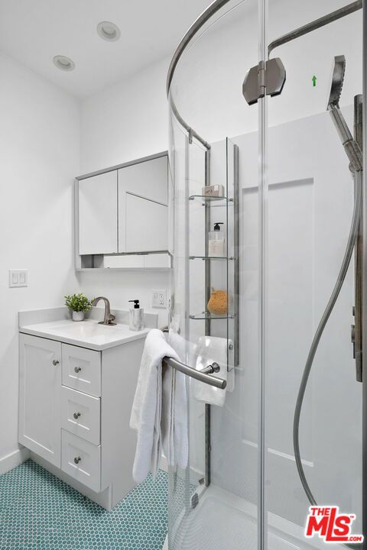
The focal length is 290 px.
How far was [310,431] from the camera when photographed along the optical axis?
643mm

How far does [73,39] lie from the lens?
5.36 ft

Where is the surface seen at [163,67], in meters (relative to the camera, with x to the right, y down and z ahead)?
(-0.12, -1.28, 1.78)

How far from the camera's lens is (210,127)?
0.80 m

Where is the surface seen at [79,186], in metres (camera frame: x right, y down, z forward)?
(-0.77, -0.66, 2.15)

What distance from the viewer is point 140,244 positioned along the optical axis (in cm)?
182

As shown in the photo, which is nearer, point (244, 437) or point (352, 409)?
point (352, 409)

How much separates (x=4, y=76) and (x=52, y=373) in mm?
1791

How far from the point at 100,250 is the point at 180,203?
1.15 metres

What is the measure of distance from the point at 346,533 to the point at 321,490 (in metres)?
0.08

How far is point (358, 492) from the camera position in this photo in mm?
587

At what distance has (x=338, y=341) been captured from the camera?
24.1 inches

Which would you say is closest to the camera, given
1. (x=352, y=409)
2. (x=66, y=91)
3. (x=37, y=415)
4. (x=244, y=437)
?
(x=352, y=409)

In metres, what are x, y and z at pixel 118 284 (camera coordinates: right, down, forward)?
(-0.44, 0.07, 1.99)

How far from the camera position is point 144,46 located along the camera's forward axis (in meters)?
1.69

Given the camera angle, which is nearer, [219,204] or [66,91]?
[219,204]

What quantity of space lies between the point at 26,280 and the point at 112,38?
152 cm

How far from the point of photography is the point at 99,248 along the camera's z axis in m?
2.01

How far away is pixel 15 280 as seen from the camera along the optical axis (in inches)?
71.0

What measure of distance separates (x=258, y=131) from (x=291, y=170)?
0.13 m

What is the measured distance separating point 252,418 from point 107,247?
5.04 ft

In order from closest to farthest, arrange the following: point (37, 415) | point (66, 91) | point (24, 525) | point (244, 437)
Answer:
point (244, 437)
point (24, 525)
point (37, 415)
point (66, 91)

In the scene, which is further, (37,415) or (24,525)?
(37,415)
